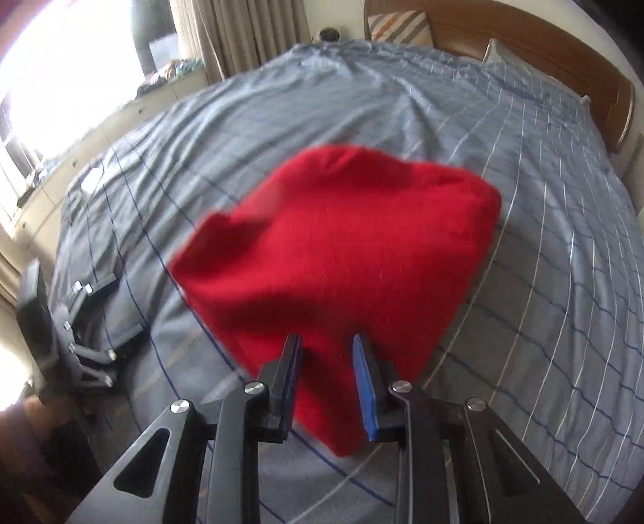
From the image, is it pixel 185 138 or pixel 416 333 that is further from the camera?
pixel 185 138

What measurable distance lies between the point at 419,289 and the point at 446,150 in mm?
242

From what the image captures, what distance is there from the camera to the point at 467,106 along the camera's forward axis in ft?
1.326

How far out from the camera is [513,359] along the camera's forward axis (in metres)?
0.131

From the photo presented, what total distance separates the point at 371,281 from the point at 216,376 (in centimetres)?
11.7

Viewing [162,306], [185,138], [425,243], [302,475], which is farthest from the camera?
[185,138]

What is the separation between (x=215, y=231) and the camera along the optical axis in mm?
174

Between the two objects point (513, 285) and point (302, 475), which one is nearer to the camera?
point (302, 475)

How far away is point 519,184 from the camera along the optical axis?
22.7 centimetres

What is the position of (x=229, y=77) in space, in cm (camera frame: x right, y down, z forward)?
(-71.7, -148.7, 129.1)

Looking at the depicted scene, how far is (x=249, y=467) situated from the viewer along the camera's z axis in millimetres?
45

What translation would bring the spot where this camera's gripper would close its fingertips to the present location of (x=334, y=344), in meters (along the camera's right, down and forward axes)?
(0.003, -0.002, -0.004)

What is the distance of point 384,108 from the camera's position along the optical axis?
36.6cm

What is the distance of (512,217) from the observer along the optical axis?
20.0 cm

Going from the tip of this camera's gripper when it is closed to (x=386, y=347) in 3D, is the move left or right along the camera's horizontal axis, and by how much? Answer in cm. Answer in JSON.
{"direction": "right", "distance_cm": 3.0}

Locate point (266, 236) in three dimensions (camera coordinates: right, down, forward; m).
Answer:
(-0.042, -0.030, 0.172)

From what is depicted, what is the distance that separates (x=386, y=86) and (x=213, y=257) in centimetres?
59.1

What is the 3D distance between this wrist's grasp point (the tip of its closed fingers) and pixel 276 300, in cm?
3.8

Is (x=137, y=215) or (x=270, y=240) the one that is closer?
(x=270, y=240)

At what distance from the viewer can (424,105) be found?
369 mm

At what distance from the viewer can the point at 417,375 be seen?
0.123 metres

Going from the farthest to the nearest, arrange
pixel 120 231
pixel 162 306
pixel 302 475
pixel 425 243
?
pixel 120 231 > pixel 162 306 > pixel 425 243 > pixel 302 475

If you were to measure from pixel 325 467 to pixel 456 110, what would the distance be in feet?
1.927

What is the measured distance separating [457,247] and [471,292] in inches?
1.53

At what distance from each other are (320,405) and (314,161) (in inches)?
7.50

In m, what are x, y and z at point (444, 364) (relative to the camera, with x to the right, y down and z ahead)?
(0.075, 0.055, 0.137)

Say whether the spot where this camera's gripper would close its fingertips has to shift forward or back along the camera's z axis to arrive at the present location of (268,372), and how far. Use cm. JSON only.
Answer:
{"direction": "back", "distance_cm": 4.2}
